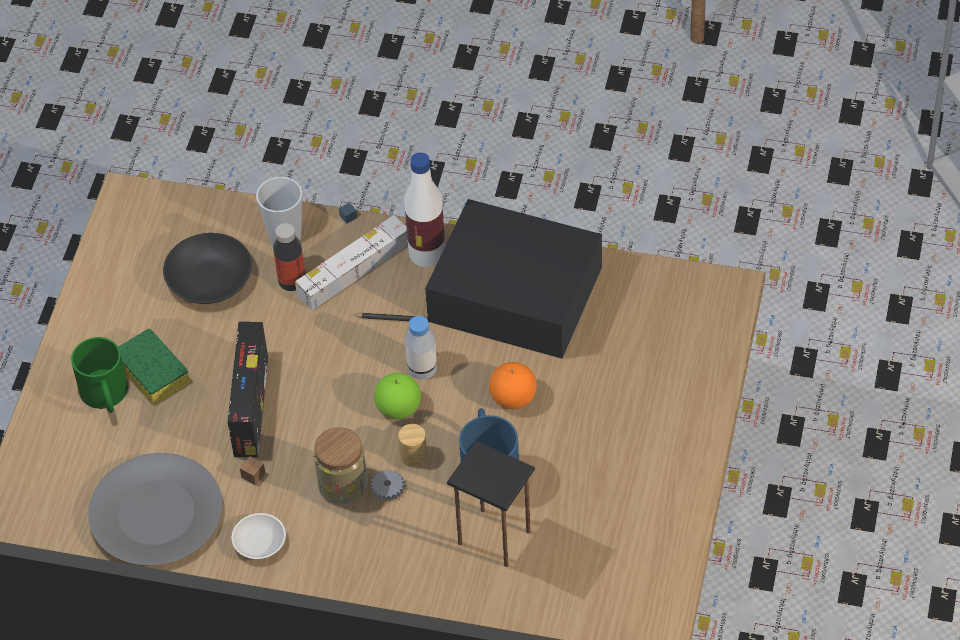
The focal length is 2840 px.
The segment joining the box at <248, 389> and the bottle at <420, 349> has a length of 0.27 m.
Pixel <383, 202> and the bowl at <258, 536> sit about 1.38 m from each other.
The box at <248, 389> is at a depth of 4.31 m.
